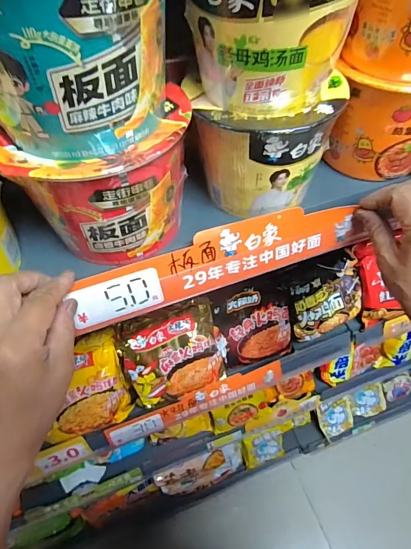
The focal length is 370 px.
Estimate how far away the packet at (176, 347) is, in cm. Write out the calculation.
Opposite edges: (123, 370), (216, 337)
Physical span ≈ 15.1 cm
Span in the image = √((216 - 123)² + (370 - 337)²) = 99 px
Depth = focal length · physical span / span in the image = 370 · 15.1 / 99 = 56.4 cm
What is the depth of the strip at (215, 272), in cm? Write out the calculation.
Opposite edges: (77, 305), (354, 211)
Physical span ≈ 26.7 cm
Span in the image = √((354 - 77)² + (305 - 211)²) = 293 px
Depth = focal length · physical span / span in the image = 370 · 26.7 / 293 = 33.7 cm
